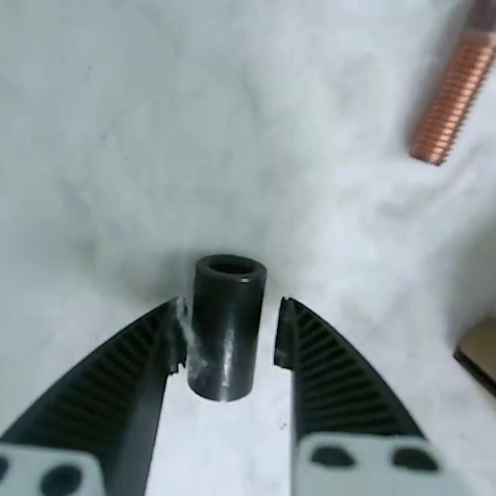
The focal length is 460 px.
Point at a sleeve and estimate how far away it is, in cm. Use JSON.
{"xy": [229, 332], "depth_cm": 12.0}
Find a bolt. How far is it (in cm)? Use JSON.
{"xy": [456, 89], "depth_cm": 10.7}
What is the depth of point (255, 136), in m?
0.118
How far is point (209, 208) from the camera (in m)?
0.125
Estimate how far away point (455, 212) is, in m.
0.123
